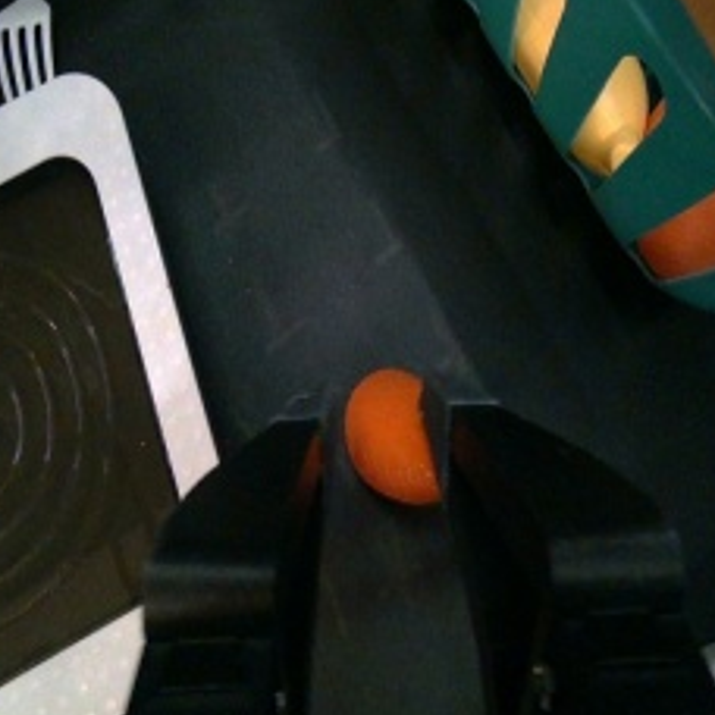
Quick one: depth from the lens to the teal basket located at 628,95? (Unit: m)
0.151 m
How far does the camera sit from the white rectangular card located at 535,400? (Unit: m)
I'd need a view that shows the white rectangular card, and this one doesn't.
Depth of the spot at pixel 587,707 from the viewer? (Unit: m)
0.064 m
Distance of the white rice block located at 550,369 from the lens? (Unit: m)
I don't see any white rice block in this image.
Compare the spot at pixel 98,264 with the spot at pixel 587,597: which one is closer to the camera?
the spot at pixel 587,597
